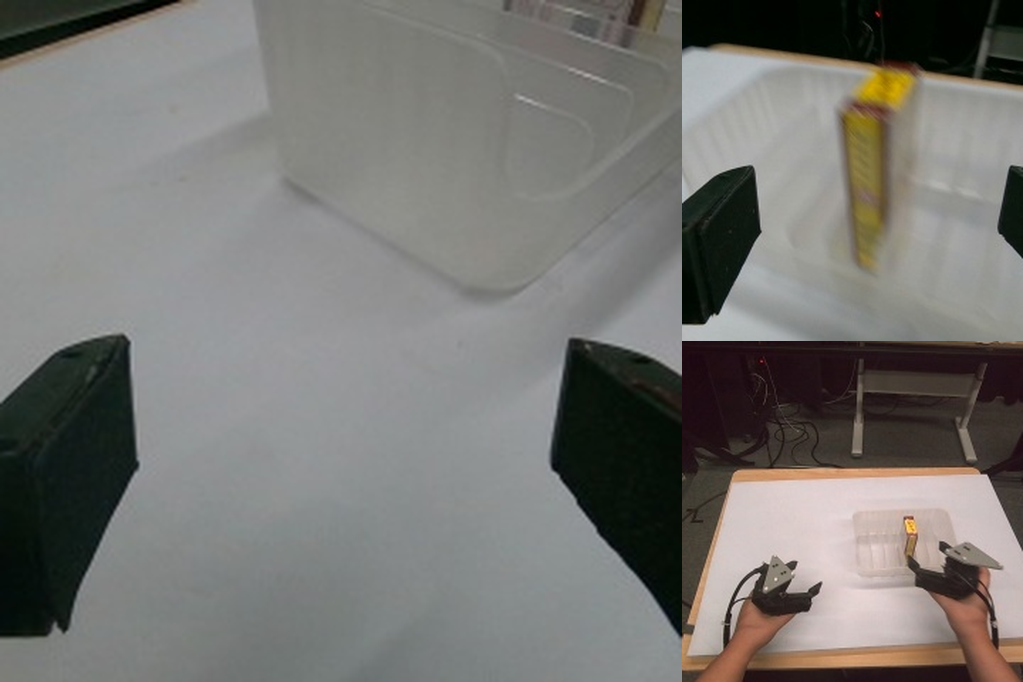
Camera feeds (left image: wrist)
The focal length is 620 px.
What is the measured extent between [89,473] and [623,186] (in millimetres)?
241

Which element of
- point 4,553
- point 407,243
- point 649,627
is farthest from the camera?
point 407,243

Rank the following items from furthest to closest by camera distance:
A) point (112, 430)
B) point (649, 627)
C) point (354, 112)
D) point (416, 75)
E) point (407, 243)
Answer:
1. point (407, 243)
2. point (354, 112)
3. point (416, 75)
4. point (649, 627)
5. point (112, 430)

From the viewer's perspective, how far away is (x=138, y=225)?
0.264 metres

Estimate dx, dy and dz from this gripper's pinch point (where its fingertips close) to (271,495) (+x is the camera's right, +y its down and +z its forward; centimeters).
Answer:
(-2.0, 3.8, 6.7)

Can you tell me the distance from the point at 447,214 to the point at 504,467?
8.7 centimetres

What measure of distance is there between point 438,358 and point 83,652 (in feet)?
0.459

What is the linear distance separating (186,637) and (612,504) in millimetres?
112

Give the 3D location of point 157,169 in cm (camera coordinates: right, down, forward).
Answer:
(-9.0, -8.4, 29.4)

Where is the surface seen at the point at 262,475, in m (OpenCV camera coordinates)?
(-0.024, 0.041, 0.185)

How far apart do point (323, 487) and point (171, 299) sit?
0.099 metres

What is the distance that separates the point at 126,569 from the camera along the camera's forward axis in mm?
164

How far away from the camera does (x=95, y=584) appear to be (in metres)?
0.161

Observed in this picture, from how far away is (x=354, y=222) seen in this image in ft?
0.877

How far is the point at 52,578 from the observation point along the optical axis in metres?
0.068

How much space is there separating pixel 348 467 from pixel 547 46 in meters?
0.236

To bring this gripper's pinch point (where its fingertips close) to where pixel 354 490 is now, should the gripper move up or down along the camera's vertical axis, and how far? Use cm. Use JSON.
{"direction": "down", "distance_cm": 3.7}

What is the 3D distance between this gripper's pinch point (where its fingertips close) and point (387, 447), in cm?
8.5

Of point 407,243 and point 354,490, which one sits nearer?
point 354,490

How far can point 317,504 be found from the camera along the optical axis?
18.0cm

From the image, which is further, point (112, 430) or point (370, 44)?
point (370, 44)

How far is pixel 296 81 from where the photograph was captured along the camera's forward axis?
0.232m

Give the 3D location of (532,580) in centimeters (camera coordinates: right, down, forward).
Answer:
(5.0, 6.4, 16.8)

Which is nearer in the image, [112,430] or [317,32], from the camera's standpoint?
[112,430]

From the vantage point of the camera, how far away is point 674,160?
302 mm

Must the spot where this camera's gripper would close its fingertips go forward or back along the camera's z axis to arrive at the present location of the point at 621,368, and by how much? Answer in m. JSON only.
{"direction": "back", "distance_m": 0.022}

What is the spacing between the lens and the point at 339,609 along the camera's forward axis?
160 mm
